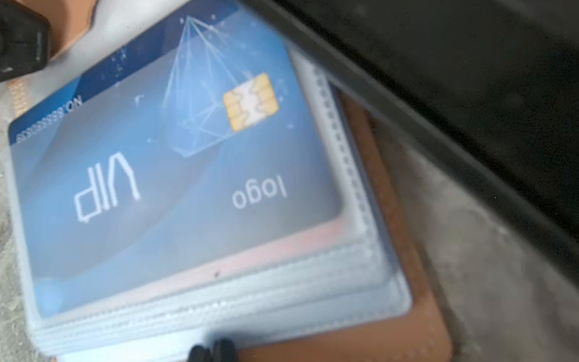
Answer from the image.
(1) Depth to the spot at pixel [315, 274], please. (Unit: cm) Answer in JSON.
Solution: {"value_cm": 8.0}
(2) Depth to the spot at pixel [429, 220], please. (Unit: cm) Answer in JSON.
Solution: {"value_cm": 9.1}
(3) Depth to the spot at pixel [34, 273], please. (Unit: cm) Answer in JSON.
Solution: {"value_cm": 10.0}
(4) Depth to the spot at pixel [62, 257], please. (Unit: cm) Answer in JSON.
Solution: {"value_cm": 9.7}
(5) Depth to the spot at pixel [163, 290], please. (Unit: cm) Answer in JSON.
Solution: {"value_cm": 9.0}
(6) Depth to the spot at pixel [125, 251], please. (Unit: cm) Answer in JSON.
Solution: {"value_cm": 9.2}
